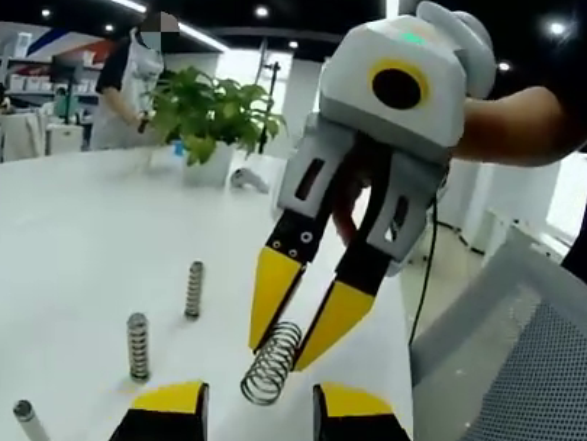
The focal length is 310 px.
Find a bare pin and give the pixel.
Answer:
[31,428]

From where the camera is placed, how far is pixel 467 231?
449.2 centimetres

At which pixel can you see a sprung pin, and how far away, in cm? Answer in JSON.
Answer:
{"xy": [138, 345], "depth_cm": 17.4}

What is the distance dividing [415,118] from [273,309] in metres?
0.114

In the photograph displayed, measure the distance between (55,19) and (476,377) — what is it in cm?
555.2

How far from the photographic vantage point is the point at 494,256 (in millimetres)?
276

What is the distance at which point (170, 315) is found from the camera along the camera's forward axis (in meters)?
0.270

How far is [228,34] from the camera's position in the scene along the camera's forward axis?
436.0 cm

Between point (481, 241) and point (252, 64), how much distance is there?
4.627 meters

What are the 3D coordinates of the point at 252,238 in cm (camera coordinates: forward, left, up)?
(51.8, 6.9, -3.1)

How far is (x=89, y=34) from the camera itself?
3.493 metres

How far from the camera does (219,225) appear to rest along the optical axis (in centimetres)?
54.3

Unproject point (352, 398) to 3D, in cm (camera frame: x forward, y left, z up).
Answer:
(8.8, -2.1, -5.8)

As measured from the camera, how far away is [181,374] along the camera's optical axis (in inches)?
8.00

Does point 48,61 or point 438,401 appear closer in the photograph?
point 438,401

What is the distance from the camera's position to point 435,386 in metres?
0.265

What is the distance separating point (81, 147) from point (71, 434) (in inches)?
133.75

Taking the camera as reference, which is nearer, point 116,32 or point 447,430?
point 447,430

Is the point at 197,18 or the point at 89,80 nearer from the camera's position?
the point at 89,80
